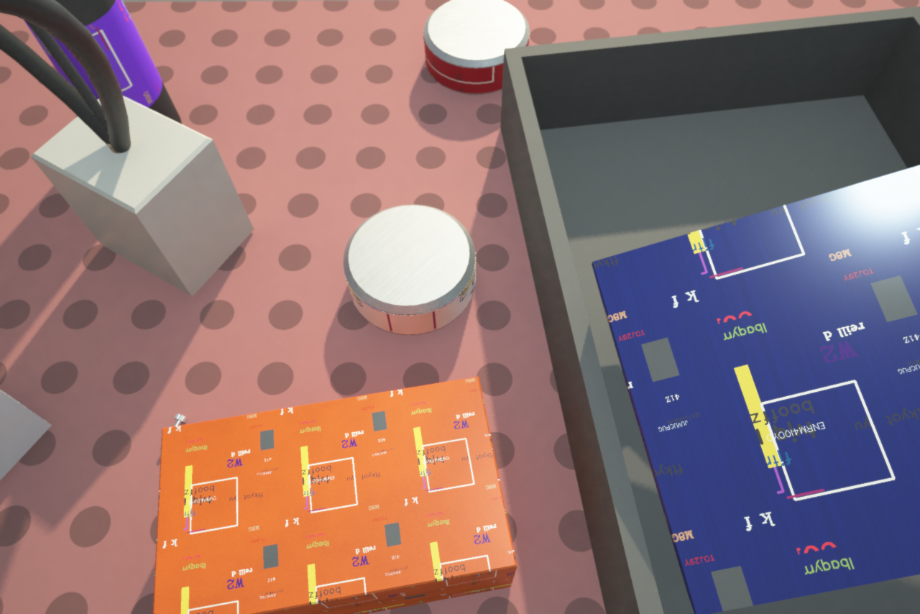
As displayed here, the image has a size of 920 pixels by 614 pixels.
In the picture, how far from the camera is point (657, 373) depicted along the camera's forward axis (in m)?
0.317

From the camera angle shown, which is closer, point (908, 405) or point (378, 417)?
point (908, 405)

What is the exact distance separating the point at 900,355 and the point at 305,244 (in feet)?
1.180

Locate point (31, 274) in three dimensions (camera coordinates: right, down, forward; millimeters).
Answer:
(-297, -23, 477)

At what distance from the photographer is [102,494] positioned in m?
0.399

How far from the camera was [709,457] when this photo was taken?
0.990 ft

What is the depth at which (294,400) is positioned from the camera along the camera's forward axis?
16.80 inches

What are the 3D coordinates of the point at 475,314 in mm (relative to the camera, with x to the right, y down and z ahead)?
(10, 5, 455)

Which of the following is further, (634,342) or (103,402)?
(103,402)

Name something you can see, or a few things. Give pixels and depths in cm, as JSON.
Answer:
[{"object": "box", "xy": [333, 507], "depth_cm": 33.0}]

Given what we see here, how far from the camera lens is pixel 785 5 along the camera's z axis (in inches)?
23.93

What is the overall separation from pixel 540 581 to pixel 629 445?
94mm

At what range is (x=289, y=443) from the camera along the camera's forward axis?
1.137 ft

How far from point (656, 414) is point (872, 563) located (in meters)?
0.100

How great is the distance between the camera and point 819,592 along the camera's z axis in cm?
27.8

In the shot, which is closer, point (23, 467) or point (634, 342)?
point (634, 342)

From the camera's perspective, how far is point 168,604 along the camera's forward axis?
31.0cm

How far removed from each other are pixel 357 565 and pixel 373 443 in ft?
0.191
